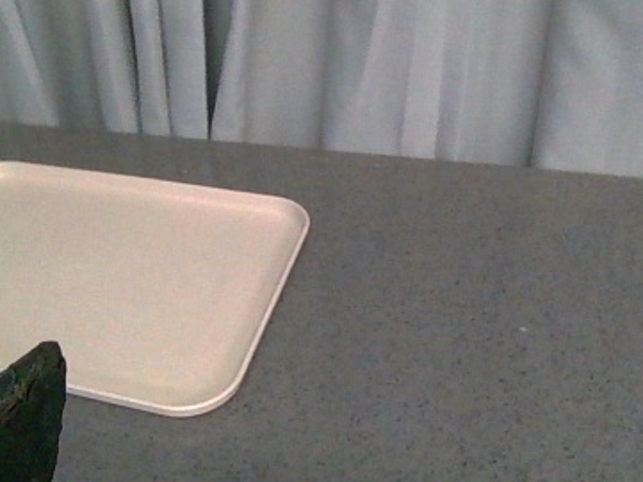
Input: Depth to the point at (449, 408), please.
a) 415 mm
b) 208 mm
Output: a)
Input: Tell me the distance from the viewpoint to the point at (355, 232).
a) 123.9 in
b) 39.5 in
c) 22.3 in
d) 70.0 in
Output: c)
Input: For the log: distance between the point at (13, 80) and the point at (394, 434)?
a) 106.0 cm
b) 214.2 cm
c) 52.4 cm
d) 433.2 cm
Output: c)
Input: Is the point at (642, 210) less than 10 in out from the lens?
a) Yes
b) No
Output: b)
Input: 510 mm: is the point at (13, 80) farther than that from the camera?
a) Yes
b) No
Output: a)
